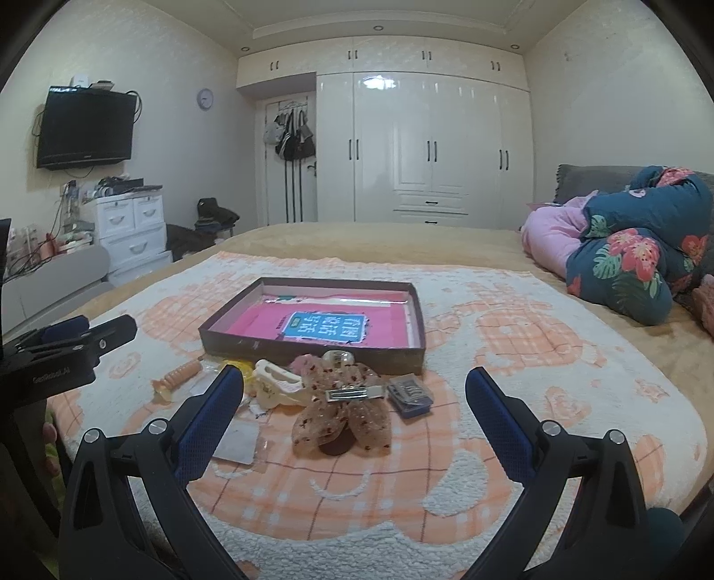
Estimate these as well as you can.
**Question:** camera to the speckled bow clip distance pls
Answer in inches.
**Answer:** About 8.2 inches.

